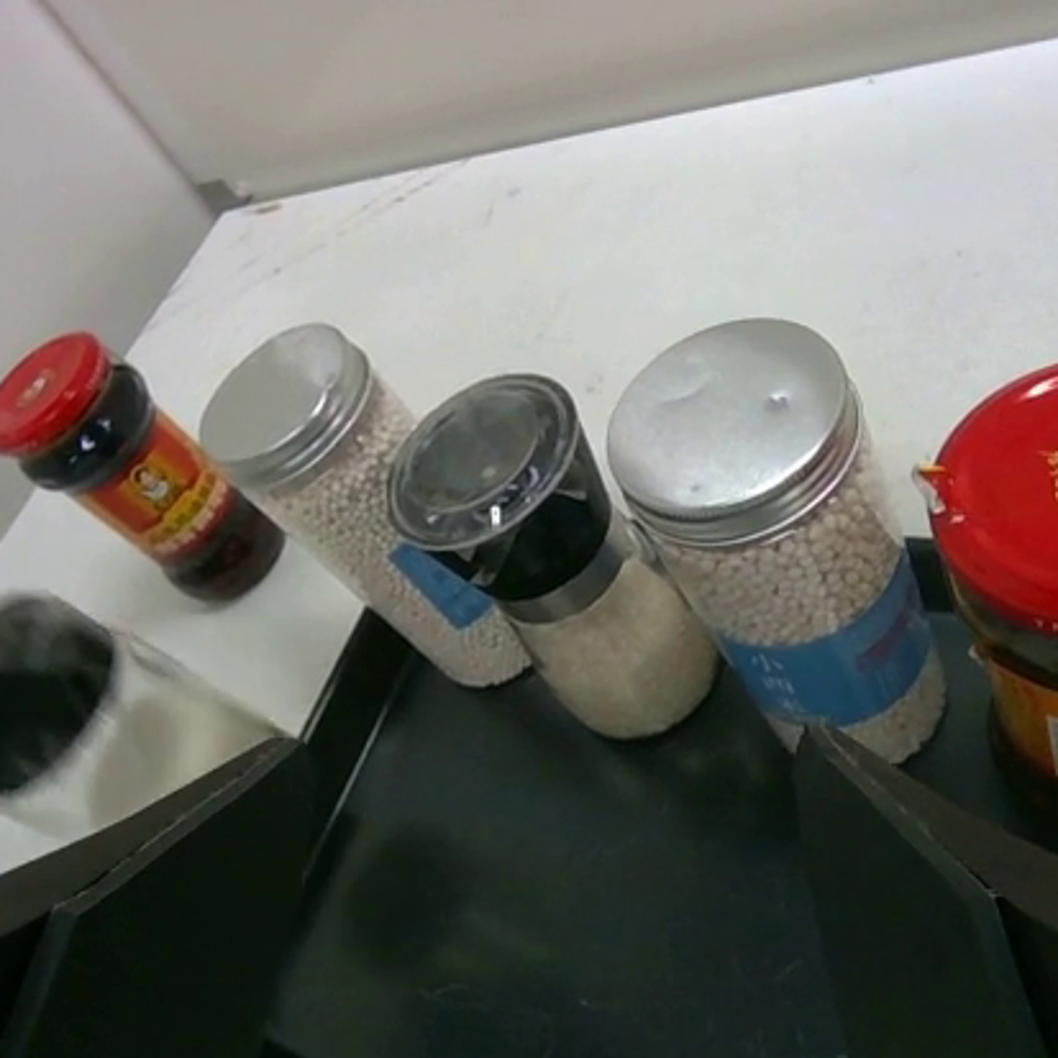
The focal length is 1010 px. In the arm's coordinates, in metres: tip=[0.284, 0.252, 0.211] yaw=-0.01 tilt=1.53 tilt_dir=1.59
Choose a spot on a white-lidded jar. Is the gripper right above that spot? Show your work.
White-lidded jar: at (744, 467)
Where the gripper would land: (854, 1052)
Error right in the picture ~ 0.026 m (measured parallel to the ground, though from here the point appears left of the landing spot)
Error up in the picture ~ 0.083 m
Picture right, in the arm's axes = (cos(yaw), sin(yaw)) = (cos(-0.01), sin(-0.01)) = (1.000, -0.010)
Picture up, in the arm's axes = (-sin(yaw), cos(yaw)) = (0.010, 1.000)
Move = error right * picture right + error up * picture up = 0.026 * (1.000, -0.010) + 0.083 * (0.010, 1.000) = (0.027, 0.083) m
New position = tip + move = (0.284, 0.252) + (0.027, 0.083) = (0.311, 0.335) m
Length of the move = sqrt(0.027**2 + 0.083**2) = 0.087 m
Lined up (within 0.02 m)? 0.087 >= 0.02, so no
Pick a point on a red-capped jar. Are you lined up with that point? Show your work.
Red-capped jar: at (73, 411)
Where the gripper would land: (854, 1052)
Error right in the picture ~ -0.255 m
Error up in the picture ~ 0.252 m
Picture right, in the arm's axes = (cos(yaw), sin(yaw)) = (cos(-0.01), sin(-0.01)) = (1.000, -0.010)
Picture up, in the arm's axes = (-sin(yaw), cos(yaw)) = (0.010, 1.000)
Move = error right * picture right + error up * picture up = -0.255 * (1.000, -0.010) + 0.252 * (0.010, 1.000) = (-0.252, 0.255) m
New position = tip + move = (0.284, 0.252) + (-0.252, 0.255) = (0.032, 0.507) m
Length of the move = sqrt((-0.252)**2 + 0.255**2) = 0.359 m
Lined up (within 0.02 m)? 0.359 >= 0.02, so no
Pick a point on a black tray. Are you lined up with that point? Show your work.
Black tray: at (557, 1000)
Where the gripper would land: (854, 1052)
Error right in the picture ~ -0.093 m
Error up in the picture ~ 0.026 m
Picture right, in the arm's axes = (cos(yaw), sin(yaw)) = (cos(-0.01), sin(-0.01)) = (1.000, -0.010)
Picture up, in the arm's axes = (-sin(yaw), cos(yaw)) = (0.010, 1.000)
Move = error right * picture right + error up * picture up = -0.093 * (1.000, -0.010) + 0.026 * (0.010, 1.000) = (-0.093, 0.027) m
New position = tip + move = (0.284, 0.252) + (-0.093, 0.027) = (0.191, 0.279) m
Length of the move = sqrt((-0.093)**2 + 0.027**2) = 0.097 m
Lined up (within 0.02 m)? 0.097 >= 0.02, so no
